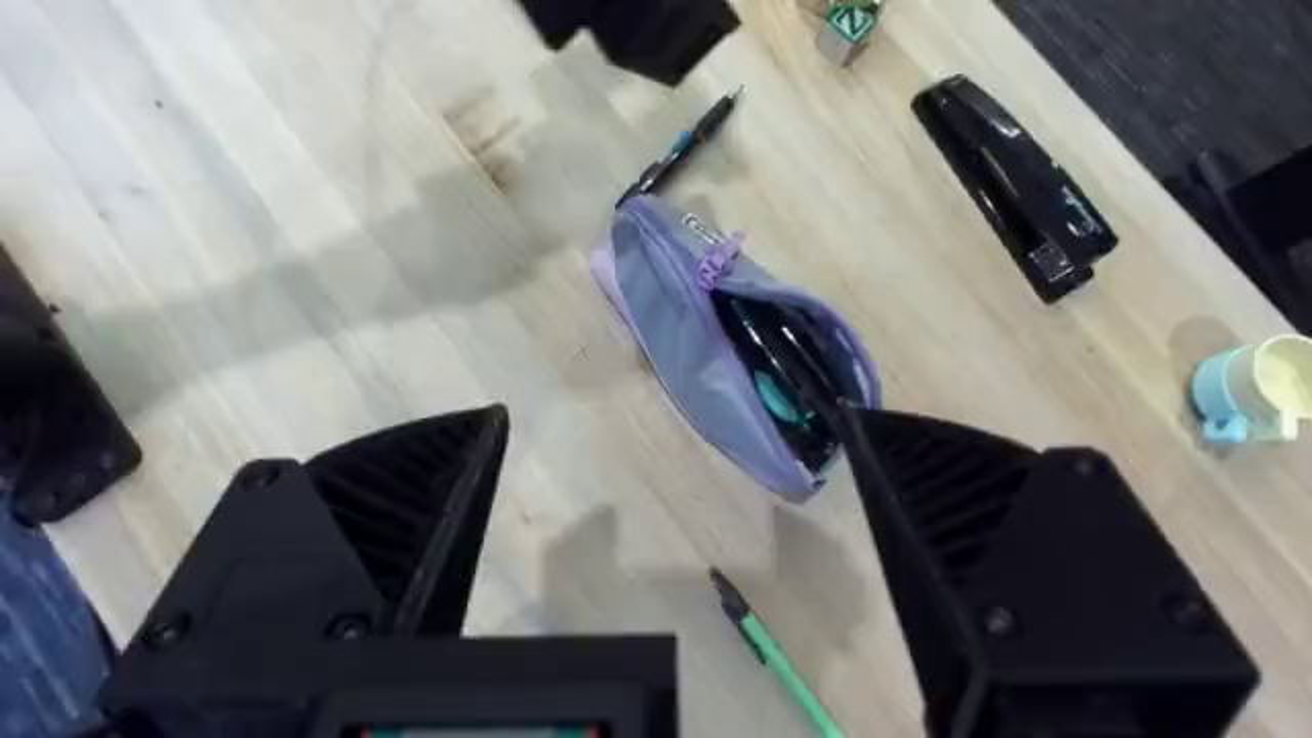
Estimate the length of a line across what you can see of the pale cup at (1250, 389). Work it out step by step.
True size ≈ 6.3 cm
Edge pixels: (1247, 345), (1255, 441)
Size in the image = sqrt((1255 - 1247)^2 + (441 - 345)^2) = 96 px
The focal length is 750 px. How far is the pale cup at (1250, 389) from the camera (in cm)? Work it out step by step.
Depth = focal length * true size / size in the image = 750 * 6.3 / 96 = 49.2 cm
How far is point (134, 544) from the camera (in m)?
0.472
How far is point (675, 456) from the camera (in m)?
0.506
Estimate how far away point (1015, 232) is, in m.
0.546
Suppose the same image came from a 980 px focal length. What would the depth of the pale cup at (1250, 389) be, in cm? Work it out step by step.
Depth = focal length * true size / size in the image = 980 * 6.3 / 96 = 64.3 cm
